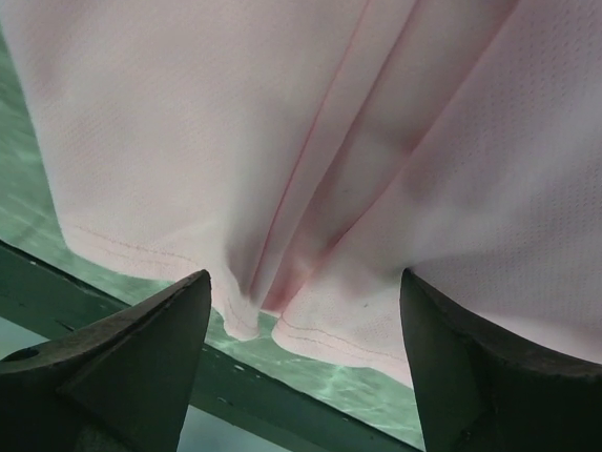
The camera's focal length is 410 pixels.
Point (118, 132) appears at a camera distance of 5 inches.
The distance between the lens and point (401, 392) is 9 inches.
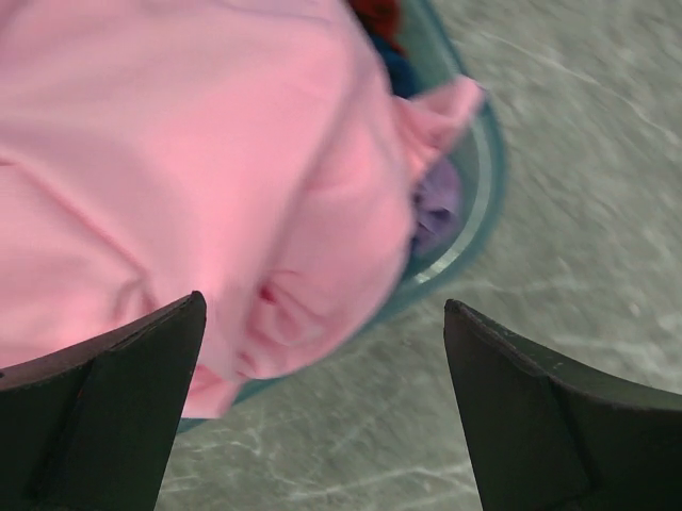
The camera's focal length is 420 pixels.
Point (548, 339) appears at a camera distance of 13 inches.
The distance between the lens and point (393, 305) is 9 inches.
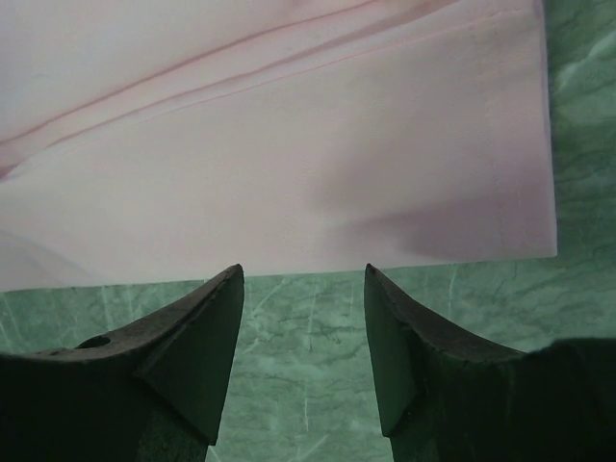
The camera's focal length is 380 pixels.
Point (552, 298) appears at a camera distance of 6 inches.
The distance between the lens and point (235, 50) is 7 inches.
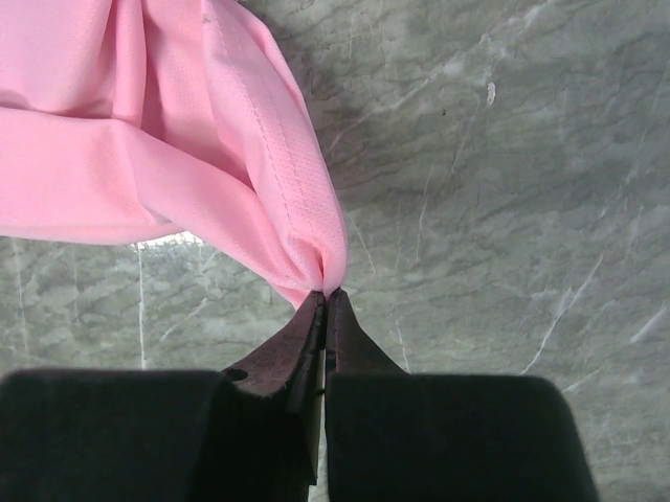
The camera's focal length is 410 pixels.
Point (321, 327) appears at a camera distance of 4 inches.
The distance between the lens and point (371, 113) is 7 inches.
